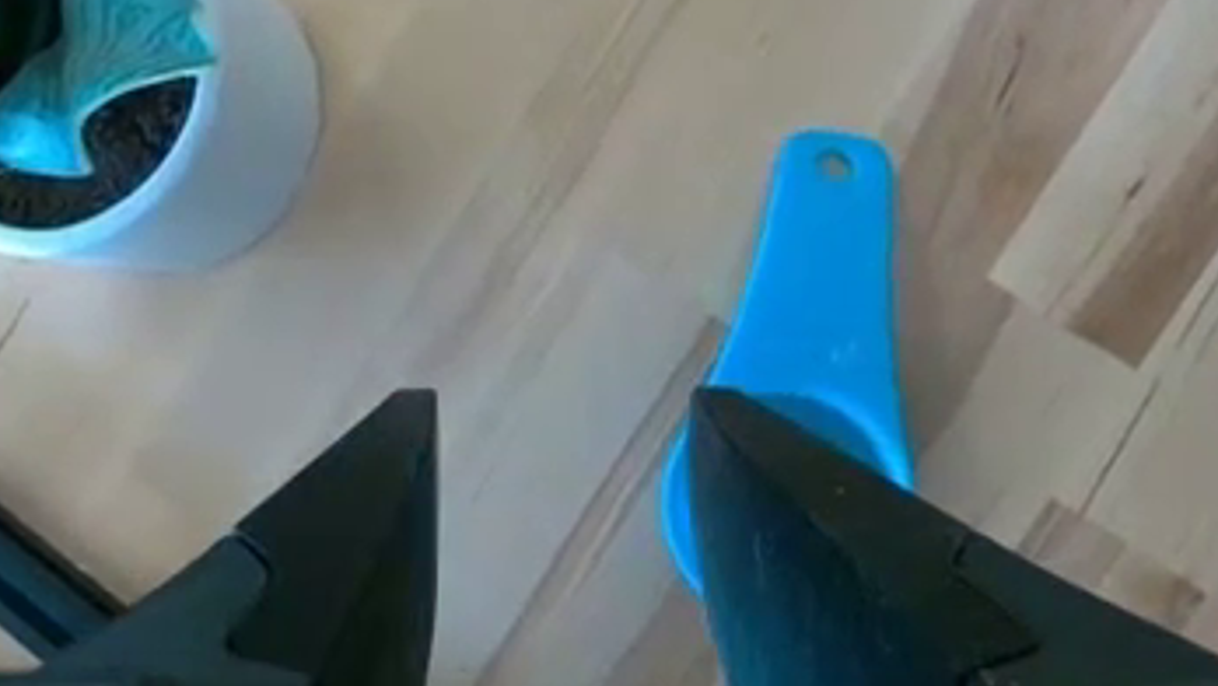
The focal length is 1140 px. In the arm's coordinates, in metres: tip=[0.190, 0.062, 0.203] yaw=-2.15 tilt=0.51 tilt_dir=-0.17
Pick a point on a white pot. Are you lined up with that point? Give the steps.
White pot: at (134, 134)
Spot straight below the gripper: (680, 405)
Error right in the picture ≈ -0.133 m
Error up in the picture ≈ 0.070 m
Picture right, in the arm's axes = (cos(yaw), sin(yaw)) = (cos(-2.15), sin(-2.15)) = (-0.547, -0.837)
Picture up, in the arm's axes = (-sin(yaw), cos(yaw)) = (0.837, -0.547)
Move = error right · picture right + error up · picture up = -0.133 · (-0.547, -0.837) + 0.070 · (0.837, -0.547) = (0.131, 0.073) m
Goal = tip + move = (0.190, 0.062) + (0.131, 0.073) = (0.321, 0.135) m
Distance to move = √(0.131² + 0.073²) = 0.150 m
Lined up (within 0.02 m)? 0.150 ≥ 0.02, so no
